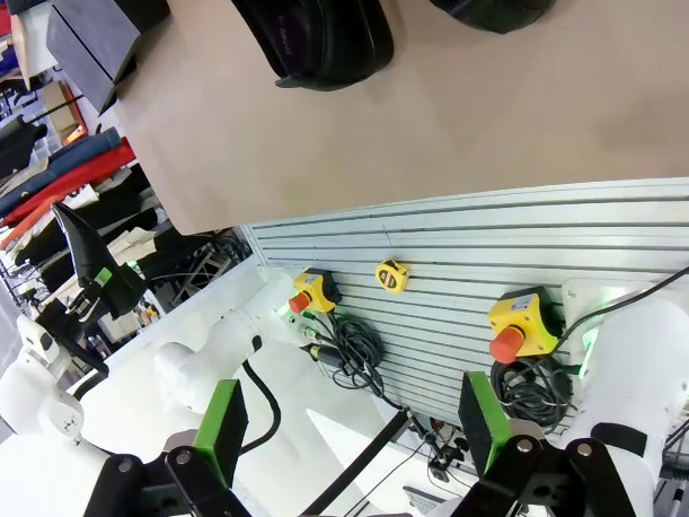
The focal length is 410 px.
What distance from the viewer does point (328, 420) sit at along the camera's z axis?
1.181 metres

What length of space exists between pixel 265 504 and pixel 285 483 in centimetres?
10.6

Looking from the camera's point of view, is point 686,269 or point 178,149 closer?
point 686,269

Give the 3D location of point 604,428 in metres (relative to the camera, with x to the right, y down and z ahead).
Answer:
(0.236, 0.152, 0.295)

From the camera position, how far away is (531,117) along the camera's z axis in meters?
0.281

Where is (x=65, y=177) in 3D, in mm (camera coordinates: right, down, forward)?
(-1182, -349, 1438)

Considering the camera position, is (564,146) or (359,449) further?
(359,449)

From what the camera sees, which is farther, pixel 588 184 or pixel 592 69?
pixel 588 184

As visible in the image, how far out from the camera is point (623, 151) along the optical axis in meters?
0.241

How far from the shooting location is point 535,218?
0.475 metres

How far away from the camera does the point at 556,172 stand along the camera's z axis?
29.1 centimetres

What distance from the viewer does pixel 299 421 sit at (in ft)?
4.561

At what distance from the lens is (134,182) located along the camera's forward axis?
5.670 ft

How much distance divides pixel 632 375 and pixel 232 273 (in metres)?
1.989

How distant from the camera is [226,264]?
3.700m

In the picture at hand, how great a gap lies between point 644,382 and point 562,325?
19.5 centimetres

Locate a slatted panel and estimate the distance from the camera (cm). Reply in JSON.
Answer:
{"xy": [459, 236], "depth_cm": 58.2}

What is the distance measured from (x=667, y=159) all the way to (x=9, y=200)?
6.458ft
